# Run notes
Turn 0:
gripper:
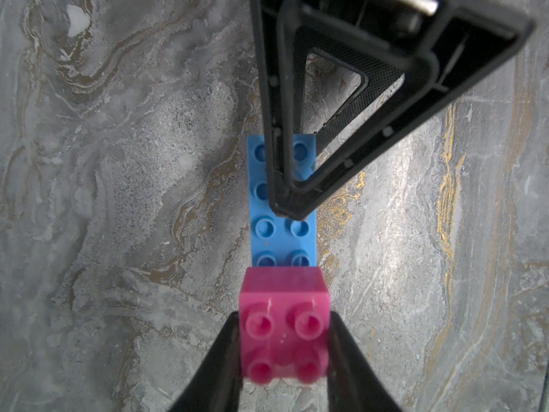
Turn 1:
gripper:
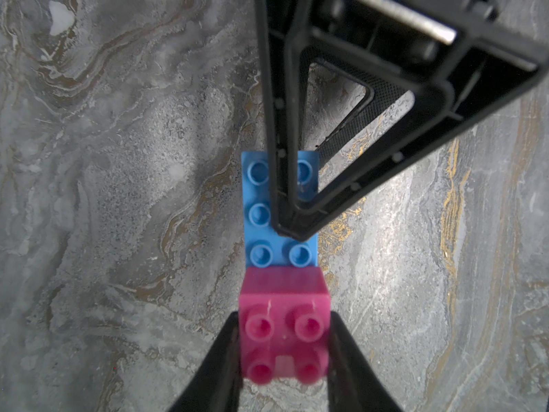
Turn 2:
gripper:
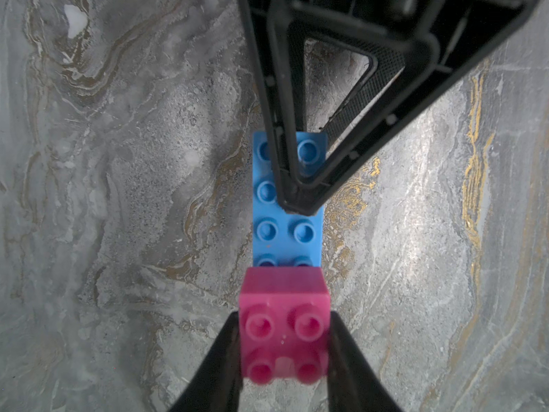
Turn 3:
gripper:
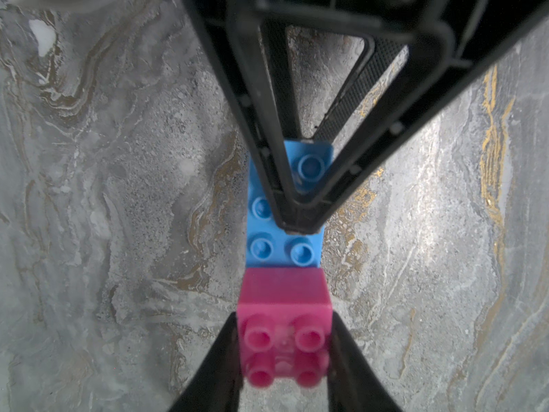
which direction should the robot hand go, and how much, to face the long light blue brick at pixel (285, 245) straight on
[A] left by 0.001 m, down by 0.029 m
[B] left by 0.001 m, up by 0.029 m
B
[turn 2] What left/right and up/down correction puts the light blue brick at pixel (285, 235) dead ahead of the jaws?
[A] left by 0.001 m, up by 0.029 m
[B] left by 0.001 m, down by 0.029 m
A
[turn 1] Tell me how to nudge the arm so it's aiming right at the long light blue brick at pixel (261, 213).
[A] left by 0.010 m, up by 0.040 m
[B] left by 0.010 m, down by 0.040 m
A
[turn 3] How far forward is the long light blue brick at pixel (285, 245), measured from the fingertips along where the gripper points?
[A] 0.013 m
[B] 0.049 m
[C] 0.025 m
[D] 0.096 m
A
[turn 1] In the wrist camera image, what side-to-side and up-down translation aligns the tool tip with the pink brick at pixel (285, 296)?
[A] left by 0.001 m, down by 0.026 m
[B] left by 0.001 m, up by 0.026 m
B
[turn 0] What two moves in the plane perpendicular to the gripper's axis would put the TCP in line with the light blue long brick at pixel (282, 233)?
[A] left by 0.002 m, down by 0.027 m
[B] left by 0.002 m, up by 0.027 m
B
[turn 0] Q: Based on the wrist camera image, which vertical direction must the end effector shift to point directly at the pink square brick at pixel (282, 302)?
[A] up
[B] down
A
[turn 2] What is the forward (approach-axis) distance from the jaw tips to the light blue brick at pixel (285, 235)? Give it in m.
0.019 m
